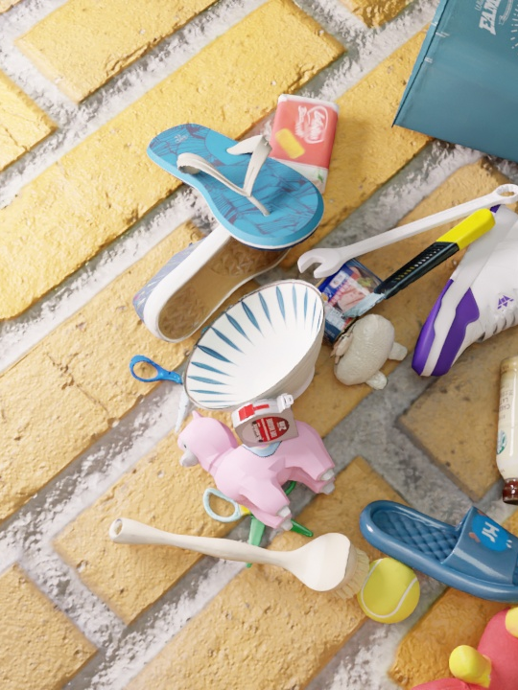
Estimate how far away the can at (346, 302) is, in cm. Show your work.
Edges: (324, 334), (381, 280)
Real size parallel to the image plane: about 9.0 cm
Apparent size = sqrt((381 - 324)^2 + (334 - 280)^2) = 79 px
Focal length: about 880 px
Distance from the camera = focal length * real size / apparent size = 880 * 9.0 / 79 = 100.3 cm
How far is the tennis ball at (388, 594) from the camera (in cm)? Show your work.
Edges: (403, 564), (376, 621)
Real size parallel to the image plane: about 6.5 cm
Apparent size = sqrt((403 - 376)^2 + (621 - 564)^2) = 63 px
Distance from the camera = focal length * real size / apparent size = 880 * 6.5 / 63 = 90.8 cm
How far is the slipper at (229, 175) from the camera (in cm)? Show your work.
Edges: (179, 124), (302, 241)
Real size parallel to the image plane: about 18.8 cm
Apparent size = sqrt((302 - 179)^2 + (241 - 124)^2) = 170 px
Distance from the camera = focal length * real size / apparent size = 880 * 18.8 / 170 = 97.3 cm
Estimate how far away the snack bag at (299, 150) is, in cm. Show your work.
Edges: (336, 105), (320, 192)
Real size parallel to the image plane: about 10.8 cm
Apparent size = sqrt((336 - 320)^2 + (192 - 105)^2) = 88 px
Distance from the camera = focal length * real size / apparent size = 880 * 10.8 / 88 = 108.0 cm
